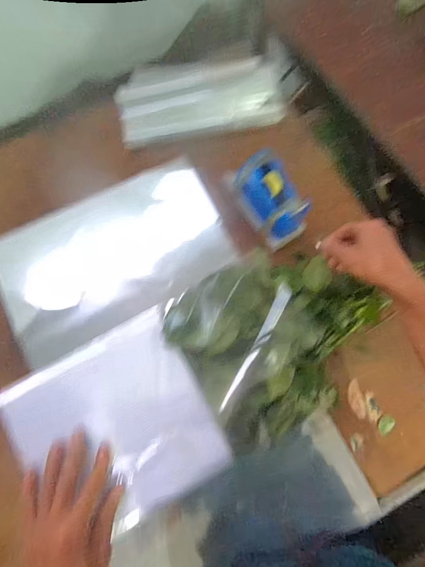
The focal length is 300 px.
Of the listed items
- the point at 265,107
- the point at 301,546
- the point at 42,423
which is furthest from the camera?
the point at 265,107

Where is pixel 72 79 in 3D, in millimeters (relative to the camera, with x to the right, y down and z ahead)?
(-335, -488, 709)

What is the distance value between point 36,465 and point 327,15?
0.98 m

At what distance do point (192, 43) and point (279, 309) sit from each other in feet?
2.54

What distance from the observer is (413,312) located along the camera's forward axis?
0.33 meters

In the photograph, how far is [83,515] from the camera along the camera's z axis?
30.6 cm

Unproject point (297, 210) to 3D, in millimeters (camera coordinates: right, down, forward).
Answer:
(141, -121, 490)

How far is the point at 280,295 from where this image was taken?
39.0cm

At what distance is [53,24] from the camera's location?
645mm

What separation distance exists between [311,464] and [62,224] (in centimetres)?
63.9

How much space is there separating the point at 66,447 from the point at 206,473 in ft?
0.55

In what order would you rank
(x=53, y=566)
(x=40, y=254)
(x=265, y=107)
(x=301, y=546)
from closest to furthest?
(x=53, y=566)
(x=301, y=546)
(x=40, y=254)
(x=265, y=107)

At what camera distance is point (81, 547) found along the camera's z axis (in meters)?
0.29

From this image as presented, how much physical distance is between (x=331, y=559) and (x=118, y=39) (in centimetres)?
112.0

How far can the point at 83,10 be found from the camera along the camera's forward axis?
0.66 metres

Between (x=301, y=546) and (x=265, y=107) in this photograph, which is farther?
(x=265, y=107)

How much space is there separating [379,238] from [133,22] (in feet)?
2.55

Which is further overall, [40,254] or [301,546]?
[40,254]

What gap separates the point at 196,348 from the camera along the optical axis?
39.5 centimetres

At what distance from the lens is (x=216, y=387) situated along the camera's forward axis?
391 millimetres

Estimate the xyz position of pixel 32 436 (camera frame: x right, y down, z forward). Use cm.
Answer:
(-20.0, 17.0, 33.0)

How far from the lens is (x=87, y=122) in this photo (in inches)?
30.06

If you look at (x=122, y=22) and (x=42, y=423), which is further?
(x=122, y=22)
